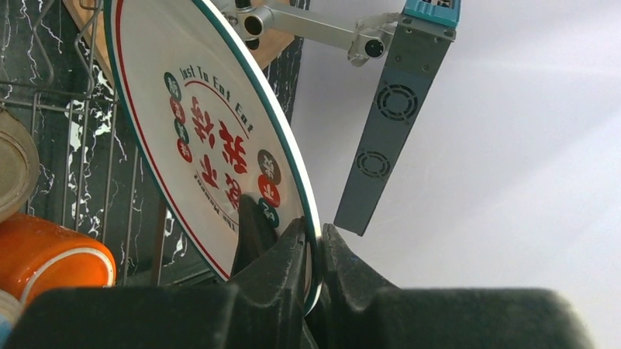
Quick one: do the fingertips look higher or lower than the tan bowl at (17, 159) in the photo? lower
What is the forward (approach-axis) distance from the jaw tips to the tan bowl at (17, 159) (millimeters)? approximately 79 millimeters
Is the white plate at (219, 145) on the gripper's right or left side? left
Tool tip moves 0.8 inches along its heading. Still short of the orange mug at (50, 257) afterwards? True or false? true
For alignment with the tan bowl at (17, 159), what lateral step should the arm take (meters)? 0.204 meters left
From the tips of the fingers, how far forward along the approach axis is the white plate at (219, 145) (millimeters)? approximately 54 millimeters
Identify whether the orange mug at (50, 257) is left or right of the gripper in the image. left
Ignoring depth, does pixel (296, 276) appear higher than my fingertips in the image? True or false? false
